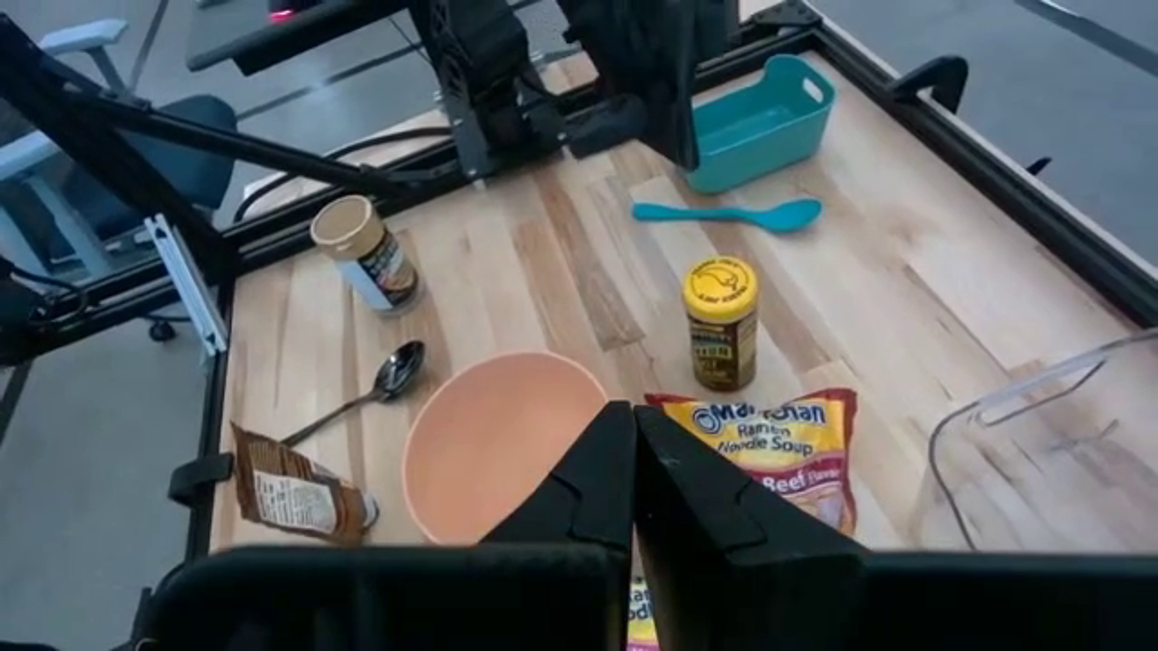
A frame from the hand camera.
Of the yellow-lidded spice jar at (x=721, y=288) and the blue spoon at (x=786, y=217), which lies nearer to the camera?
The yellow-lidded spice jar

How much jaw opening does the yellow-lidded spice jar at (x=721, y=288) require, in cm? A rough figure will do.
4 centimetres

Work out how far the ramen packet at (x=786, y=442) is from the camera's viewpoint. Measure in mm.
362 millimetres

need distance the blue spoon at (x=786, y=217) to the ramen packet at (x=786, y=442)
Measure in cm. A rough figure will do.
25 centimetres

